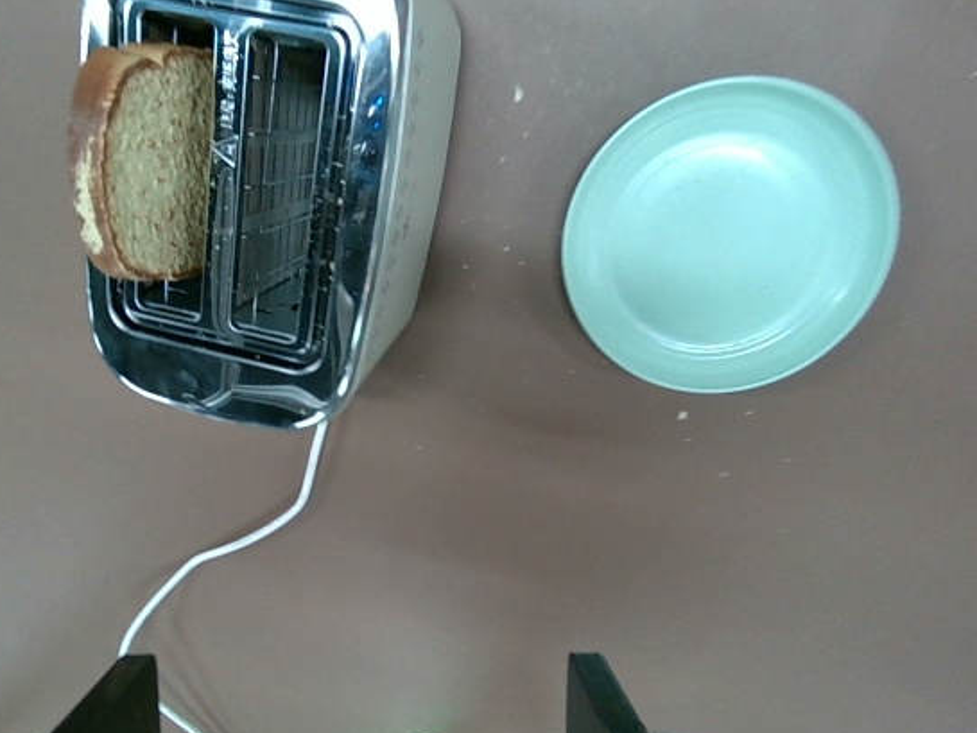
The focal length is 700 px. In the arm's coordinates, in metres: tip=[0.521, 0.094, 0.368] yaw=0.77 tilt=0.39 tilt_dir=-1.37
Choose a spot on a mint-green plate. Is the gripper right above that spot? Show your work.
Mint-green plate: pixel (735, 217)
Where the gripper would land: (504, 285)
Offset right in the picture: about 0.148 m
Offset up in the picture: about 0.050 m
Picture right, in the arm's axes = (cos(yaw), sin(yaw)) = (cos(0.77), sin(0.77)) = (0.718, 0.696)
Picture up, in the arm's axes = (-sin(yaw), cos(yaw)) = (-0.696, 0.718)
Move = offset right * picture right + offset up * picture up = 0.148 * (0.718, 0.696) + 0.050 * (-0.696, 0.718) = (0.071, 0.139) m
New position = tip + move = (0.521, 0.094) + (0.071, 0.139) = (0.592, 0.233) m
Distance to move = sqrt(0.071^2 + 0.139^2) = 0.156 m
Lined up (within 0.02 m)? 0.156 >= 0.02, so no
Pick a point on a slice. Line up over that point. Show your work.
Slice: pixel (142, 97)
Where the gripper would land: (504, 285)
Offset right in the picture: about -0.139 m
Offset up in the picture: about 0.127 m
Picture right, in the arm's axes = (cos(yaw), sin(yaw)) = (cos(0.77), sin(0.77)) = (0.718, 0.696)
Picture up, in the arm's axes = (-sin(yaw), cos(yaw)) = (-0.696, 0.718)
Move = offset right * picture right + offset up * picture up = -0.139 * (0.718, 0.696) + 0.127 * (-0.696, 0.718) = (-0.188, -0.006) m
New position = tip + move = (0.521, 0.094) + (-0.188, -0.006) = (0.333, 0.088) m
Distance to move = sqrt((-0.188)^2 + (-0.006)^2) = 0.188 m
Lined up to begin with (within 0.02 m)? 0.188 >= 0.02, so no
